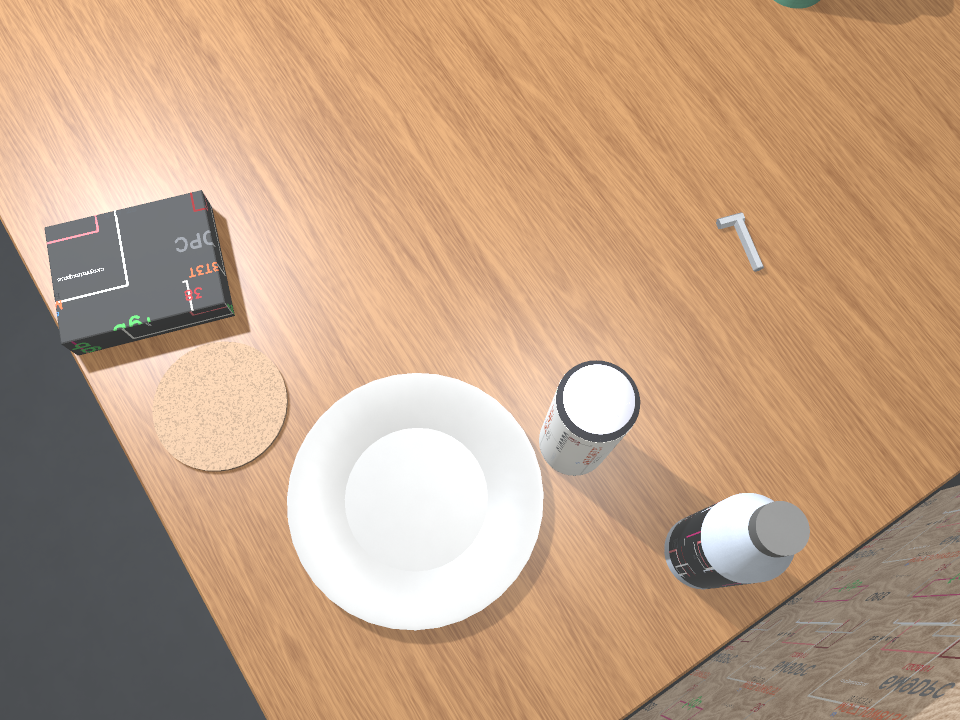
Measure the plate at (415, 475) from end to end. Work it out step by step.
Real size: about 18.8 cm
Endpoints: (415, 373), (415, 629)
Apparent size = 629 - 373 = 256 px
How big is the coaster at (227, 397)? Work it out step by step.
Real size: about 10.2 cm
Endpoints: (171, 454), (267, 358)
Apparent size = sqrt((267 - 171)^2 + (454 - 358)^2) = 136 px
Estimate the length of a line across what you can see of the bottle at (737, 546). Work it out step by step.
Real size: about 5.3 cm
Endpoints: (731, 496), (742, 584)
Apparent size = sqrt((742 - 731)^2 + (584 - 496)^2) = 89 px
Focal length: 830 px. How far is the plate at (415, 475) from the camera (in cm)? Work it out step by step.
Distance from the camera = focal length * real size / apparent size = 830 * 18.8 / 256 = 61.0 cm
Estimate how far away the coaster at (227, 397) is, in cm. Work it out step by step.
Distance from the camera = focal length * real size / apparent size = 830 * 10.2 / 136 = 62.2 cm
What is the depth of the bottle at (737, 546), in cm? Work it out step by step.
Distance from the camera = focal length * real size / apparent size = 830 * 5.3 / 89 = 49.4 cm
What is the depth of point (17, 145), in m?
0.71
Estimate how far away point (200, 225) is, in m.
0.66
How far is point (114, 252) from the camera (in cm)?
65.4
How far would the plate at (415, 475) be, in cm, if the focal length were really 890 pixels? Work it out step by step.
Distance from the camera = focal length * real size / apparent size = 890 * 18.8 / 256 = 65.4 cm
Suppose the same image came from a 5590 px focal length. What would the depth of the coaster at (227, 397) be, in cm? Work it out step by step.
Distance from the camera = focal length * real size / apparent size = 5590 * 10.2 / 136 = 419.2 cm
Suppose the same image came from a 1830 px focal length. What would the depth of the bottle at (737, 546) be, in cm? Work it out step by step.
Distance from the camera = focal length * real size / apparent size = 1830 * 5.3 / 89 = 109.0 cm
